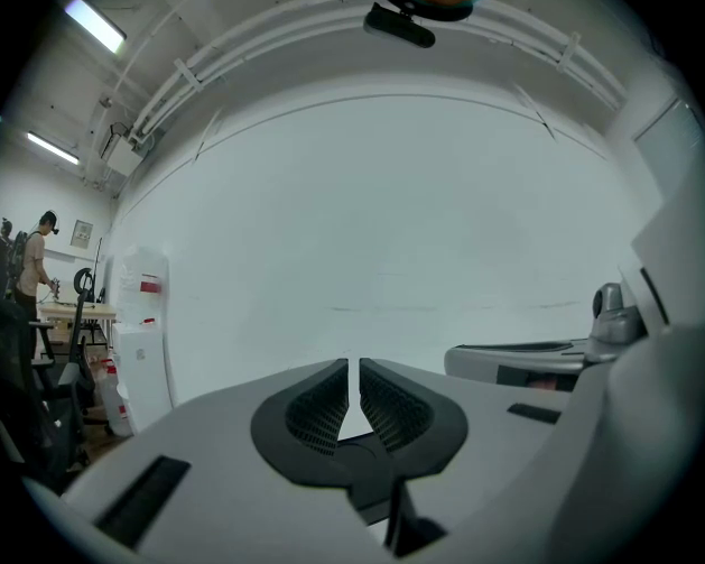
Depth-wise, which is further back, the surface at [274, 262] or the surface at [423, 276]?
the surface at [274, 262]
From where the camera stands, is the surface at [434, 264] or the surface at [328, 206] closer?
the surface at [434, 264]
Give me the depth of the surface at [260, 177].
62.2 cm
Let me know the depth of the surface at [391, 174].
51.9 cm
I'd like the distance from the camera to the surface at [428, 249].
47.5 cm
